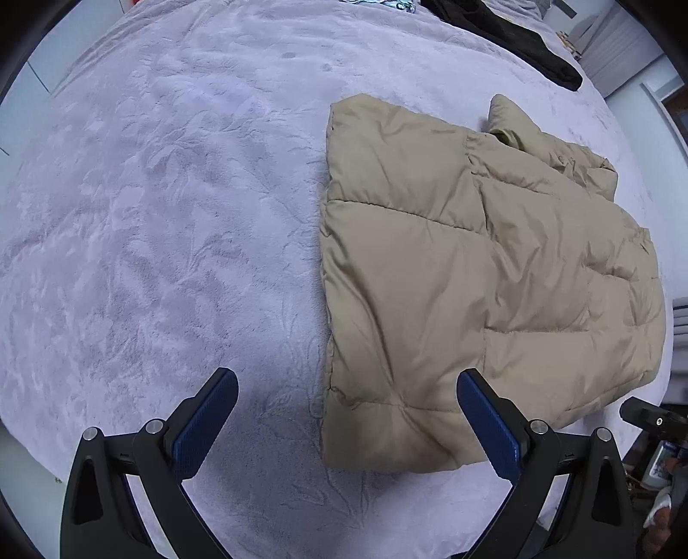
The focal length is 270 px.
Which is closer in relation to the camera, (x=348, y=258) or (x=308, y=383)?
(x=348, y=258)

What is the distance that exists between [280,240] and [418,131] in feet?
0.417

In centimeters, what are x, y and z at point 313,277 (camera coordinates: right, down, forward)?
(-2.4, -1.1, 18.7)

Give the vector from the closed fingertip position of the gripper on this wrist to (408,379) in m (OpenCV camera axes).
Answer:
(0.036, 0.015, 0.014)

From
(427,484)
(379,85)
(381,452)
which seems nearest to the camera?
(381,452)

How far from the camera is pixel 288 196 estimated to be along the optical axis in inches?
7.67

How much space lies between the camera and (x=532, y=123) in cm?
22.1

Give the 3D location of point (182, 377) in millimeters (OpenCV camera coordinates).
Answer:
(-115, 59, 153)

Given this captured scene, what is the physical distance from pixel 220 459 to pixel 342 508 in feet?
0.303

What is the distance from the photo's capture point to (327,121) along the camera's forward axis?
0.214 meters

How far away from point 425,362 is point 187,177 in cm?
23.5

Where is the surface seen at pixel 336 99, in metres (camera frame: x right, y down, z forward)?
(-0.010, -0.202, 0.222)

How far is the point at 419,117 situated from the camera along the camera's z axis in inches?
6.28

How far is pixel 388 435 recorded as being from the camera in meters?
0.137

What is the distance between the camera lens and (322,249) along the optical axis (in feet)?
0.493

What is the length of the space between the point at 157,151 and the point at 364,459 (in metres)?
0.311

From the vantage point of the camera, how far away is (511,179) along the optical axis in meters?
0.168

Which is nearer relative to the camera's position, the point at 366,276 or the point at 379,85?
the point at 366,276

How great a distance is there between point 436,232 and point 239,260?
13.5 centimetres

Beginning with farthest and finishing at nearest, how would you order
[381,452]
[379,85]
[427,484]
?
[379,85] → [427,484] → [381,452]

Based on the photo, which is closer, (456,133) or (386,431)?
(386,431)

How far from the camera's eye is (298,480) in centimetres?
14.7

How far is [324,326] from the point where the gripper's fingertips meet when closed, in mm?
54

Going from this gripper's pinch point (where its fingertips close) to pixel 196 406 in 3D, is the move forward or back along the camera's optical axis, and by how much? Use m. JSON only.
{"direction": "back", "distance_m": 0.057}

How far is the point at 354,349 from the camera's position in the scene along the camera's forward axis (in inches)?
5.54

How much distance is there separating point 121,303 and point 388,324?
201 mm

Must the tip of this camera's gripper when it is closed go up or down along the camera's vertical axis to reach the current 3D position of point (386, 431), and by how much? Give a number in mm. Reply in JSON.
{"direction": "down", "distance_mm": 46}
